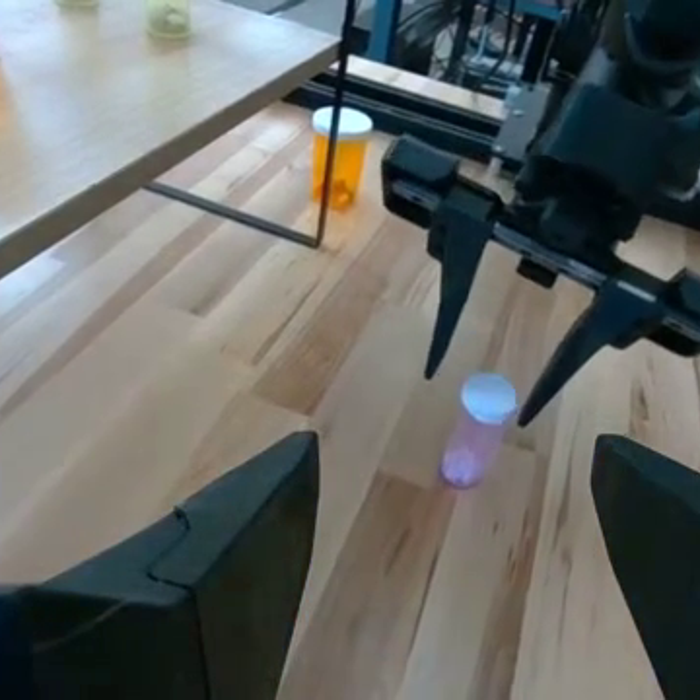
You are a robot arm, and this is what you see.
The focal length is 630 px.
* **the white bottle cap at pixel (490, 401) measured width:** 2.6 centimetres.
